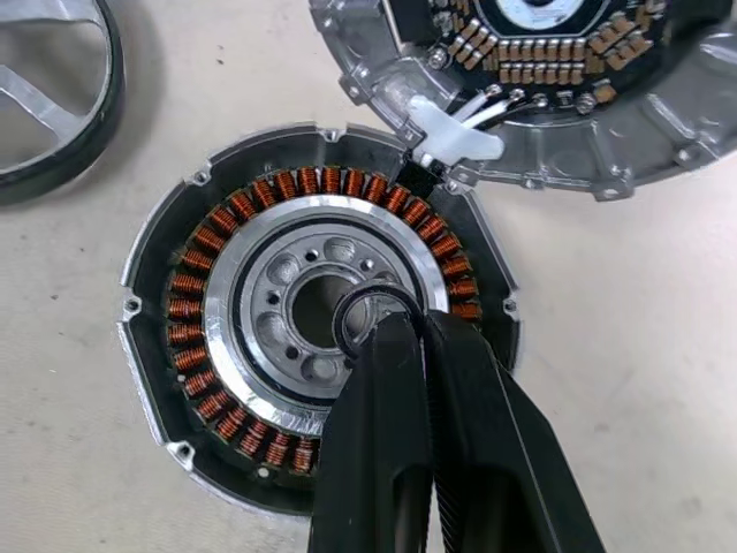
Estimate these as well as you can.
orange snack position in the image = not found
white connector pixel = (x=454, y=139)
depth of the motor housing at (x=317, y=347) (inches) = 4.4
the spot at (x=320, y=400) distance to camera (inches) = 4.3
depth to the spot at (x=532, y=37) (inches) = 3.5
